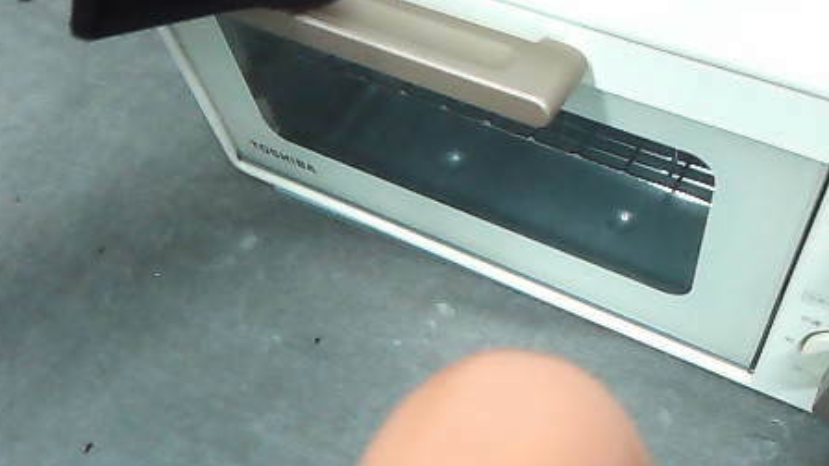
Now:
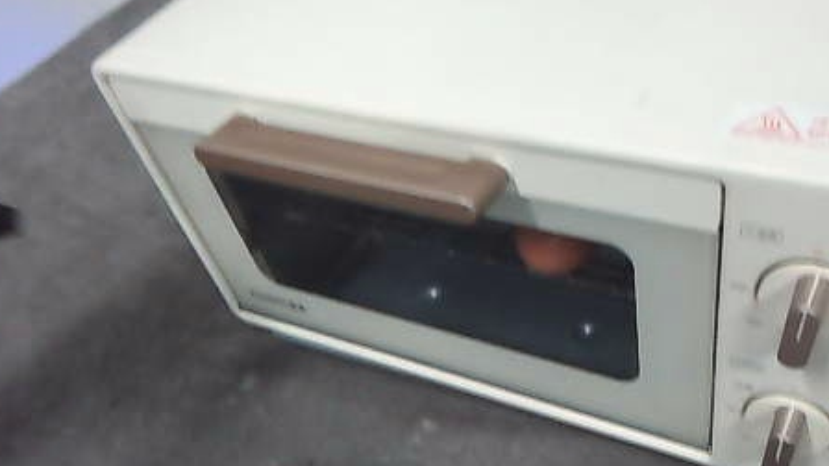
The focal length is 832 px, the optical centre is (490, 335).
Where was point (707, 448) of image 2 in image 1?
[749, 369]
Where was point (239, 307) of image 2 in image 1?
[238, 157]
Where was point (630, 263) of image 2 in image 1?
[710, 176]
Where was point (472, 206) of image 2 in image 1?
[547, 106]
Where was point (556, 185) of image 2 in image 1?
[643, 84]
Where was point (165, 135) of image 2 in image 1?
out of view
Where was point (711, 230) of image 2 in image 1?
[823, 158]
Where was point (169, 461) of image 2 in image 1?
[162, 323]
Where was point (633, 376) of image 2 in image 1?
[684, 291]
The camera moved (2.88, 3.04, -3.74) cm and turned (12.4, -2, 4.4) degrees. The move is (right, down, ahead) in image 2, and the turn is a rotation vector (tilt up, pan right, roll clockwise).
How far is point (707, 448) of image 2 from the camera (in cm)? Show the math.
In image 1: (749, 369)
Lens distortion: small
With the camera's turn undone = (749, 369) rotated by (-12.4, 2, -4.4) degrees = (799, 533)
Parallax in x = 799 − 707 = 92 px
Pixels from centre = 799 − 490 = 309 px
Depth = (focal length × move right − pixels from centre × move ahead) ÷ parallax = (832 × 2.88 − 309 × (-3.74)) ÷ 92 = (2396.16 − (-1155.66)) ÷ 92 = 3551.82 ÷ 92 = 38.6 cm
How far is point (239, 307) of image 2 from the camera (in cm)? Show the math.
In image 1: (238, 157)
Lens distortion: small
With the camera's turn undone = (238, 157) rotated by (-12.4, 2, -4.4) degrees = (268, 358)
Parallax in y = 358 − 307 = 51 px
Pixels from centre = 358 − 335 = 23 px
Depth = (focal length × move down − pixels from centre × move ahead) ÷ parallax = (832 × 3.04 − 23 × (-3.74)) ÷ 51 = (2529.28 − (-86.02)) ÷ 51 = 2615.3 ÷ 51 = 51.3 cm
